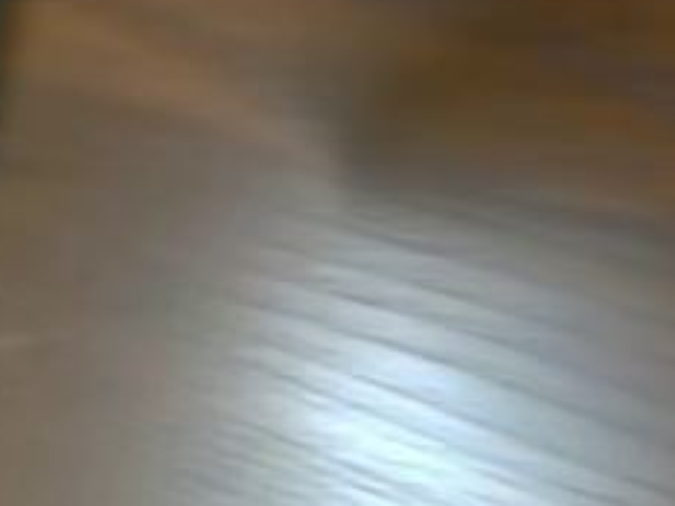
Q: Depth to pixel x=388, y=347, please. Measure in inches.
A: About 5.8 in
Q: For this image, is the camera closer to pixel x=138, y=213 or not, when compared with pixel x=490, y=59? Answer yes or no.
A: No
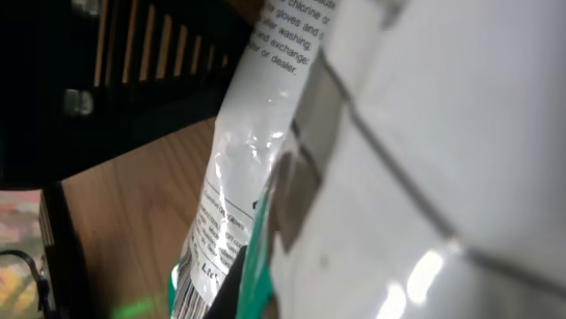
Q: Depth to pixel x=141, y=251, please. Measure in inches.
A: About 8.5 in
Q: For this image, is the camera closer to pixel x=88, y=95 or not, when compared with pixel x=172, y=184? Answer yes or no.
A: Yes
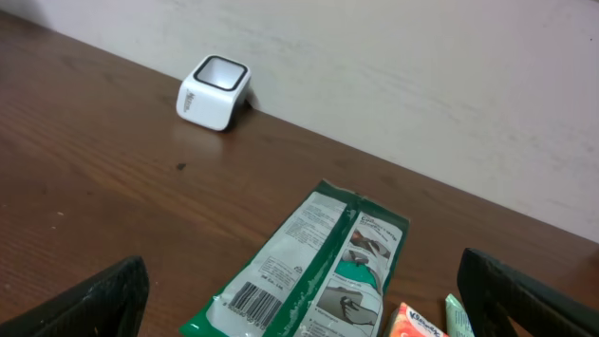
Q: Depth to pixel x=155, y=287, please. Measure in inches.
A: About 10.0 in
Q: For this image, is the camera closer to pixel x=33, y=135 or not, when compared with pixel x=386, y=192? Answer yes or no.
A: Yes
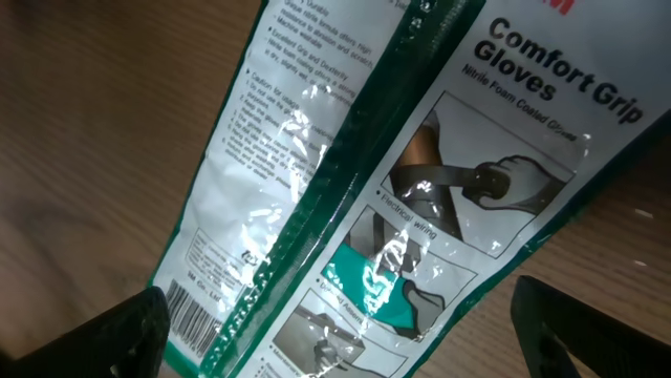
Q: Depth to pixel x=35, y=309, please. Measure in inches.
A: About 10.4 in
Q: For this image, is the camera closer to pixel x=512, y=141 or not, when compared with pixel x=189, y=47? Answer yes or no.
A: Yes
